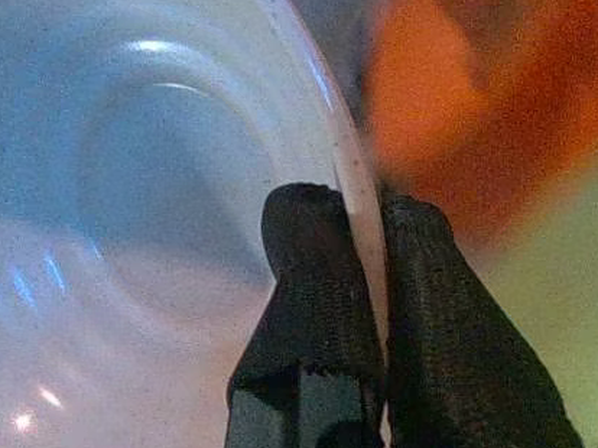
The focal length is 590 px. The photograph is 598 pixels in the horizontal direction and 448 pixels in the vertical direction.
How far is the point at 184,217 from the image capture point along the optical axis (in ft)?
0.489

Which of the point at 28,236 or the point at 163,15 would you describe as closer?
the point at 163,15

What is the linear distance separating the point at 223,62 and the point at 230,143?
0.020m

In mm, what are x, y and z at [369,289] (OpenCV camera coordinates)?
(9, 9, 76)

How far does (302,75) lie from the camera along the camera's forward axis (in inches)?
3.05

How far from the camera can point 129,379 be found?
0.539ft

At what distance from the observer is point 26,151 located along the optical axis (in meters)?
0.159

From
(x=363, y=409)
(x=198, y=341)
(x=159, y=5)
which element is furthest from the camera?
(x=198, y=341)

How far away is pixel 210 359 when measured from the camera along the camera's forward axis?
15.4cm

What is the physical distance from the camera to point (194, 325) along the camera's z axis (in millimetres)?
156

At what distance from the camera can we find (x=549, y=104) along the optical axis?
0.262 m

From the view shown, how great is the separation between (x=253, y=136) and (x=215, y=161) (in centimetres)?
1.4

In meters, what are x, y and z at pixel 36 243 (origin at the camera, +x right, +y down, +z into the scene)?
(-0.076, 0.006, 0.169)

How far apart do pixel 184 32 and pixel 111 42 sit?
0.075ft

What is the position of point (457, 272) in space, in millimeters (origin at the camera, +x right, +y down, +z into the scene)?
(20, 6, 72)

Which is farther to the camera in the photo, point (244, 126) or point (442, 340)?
point (244, 126)

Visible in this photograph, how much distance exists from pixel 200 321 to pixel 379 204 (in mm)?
87

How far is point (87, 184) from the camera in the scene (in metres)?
0.160

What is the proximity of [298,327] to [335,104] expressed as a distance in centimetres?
3.2

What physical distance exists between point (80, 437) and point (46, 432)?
10 millimetres

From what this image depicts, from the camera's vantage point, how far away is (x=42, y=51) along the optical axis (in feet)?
0.466

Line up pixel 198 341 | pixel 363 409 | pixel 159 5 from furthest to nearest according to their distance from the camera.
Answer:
pixel 198 341 > pixel 159 5 > pixel 363 409
